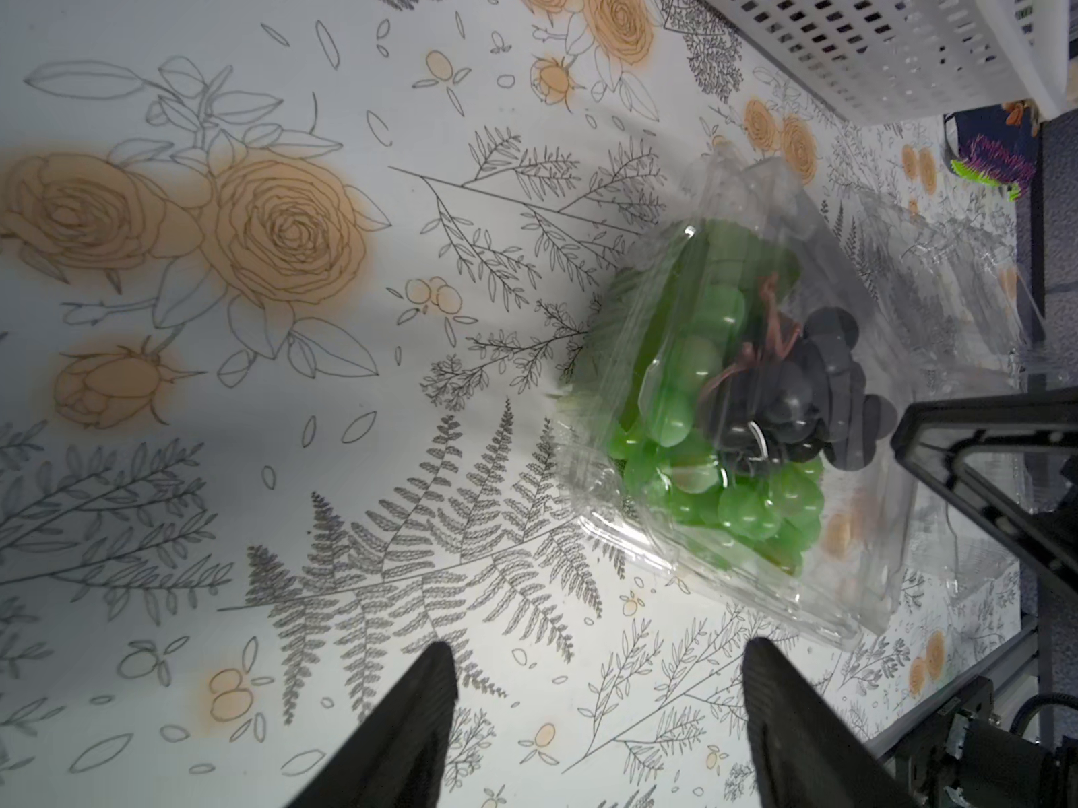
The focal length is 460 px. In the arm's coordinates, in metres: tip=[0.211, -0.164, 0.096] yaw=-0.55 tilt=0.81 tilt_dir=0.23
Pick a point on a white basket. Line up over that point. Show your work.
White basket: at (894, 60)
Going straight down, the gripper lands at: (456, 568)
Gap right in the image ~ 0.213 m
Gap up in the image ~ 0.231 m
Image right, in the arm's axes = (cos(yaw), sin(yaw)) = (cos(-0.55), sin(-0.55)) = (0.853, -0.523)
Image up, in the arm's axes = (-sin(yaw), cos(yaw)) = (0.523, 0.853)
Move = gap right * image right + gap up * image up = 0.213 * (0.853, -0.523) + 0.231 * (0.523, 0.853) = (0.303, 0.086) m
Target = tip + move = (0.211, -0.164) + (0.303, 0.086) = (0.514, -0.078) m
Length of the move = sqrt(0.303**2 + 0.086**2) = 0.315 m
Lined up to begin with (within 0.02 m)? 0.315 >= 0.02, so no
